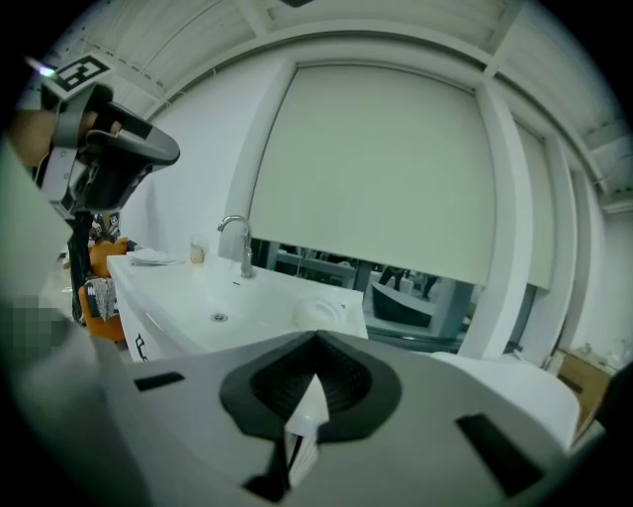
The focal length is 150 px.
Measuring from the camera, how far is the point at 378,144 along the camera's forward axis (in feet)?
2.230

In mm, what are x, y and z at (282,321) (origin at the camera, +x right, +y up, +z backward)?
(-93, -165, -362)

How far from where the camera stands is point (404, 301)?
1.174 metres

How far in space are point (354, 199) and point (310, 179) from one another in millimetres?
274

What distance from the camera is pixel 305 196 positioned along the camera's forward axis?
2.602ft

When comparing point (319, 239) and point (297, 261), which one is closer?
point (319, 239)

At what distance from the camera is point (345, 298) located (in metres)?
0.526

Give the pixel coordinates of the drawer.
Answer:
(148, 333)

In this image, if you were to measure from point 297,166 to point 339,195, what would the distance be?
12.44 inches

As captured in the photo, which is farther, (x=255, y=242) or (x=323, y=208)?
(x=255, y=242)

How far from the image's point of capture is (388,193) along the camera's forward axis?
2.274 feet

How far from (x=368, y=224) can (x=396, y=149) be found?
0.465 meters

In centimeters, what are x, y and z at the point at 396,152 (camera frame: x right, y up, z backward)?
(42.3, 57.3, -66.2)

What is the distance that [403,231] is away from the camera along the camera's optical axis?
691 millimetres

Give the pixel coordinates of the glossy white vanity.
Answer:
(203, 296)

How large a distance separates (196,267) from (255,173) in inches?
26.83

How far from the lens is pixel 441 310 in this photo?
95.1 cm

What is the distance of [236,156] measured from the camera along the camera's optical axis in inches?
27.38

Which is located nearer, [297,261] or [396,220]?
[396,220]
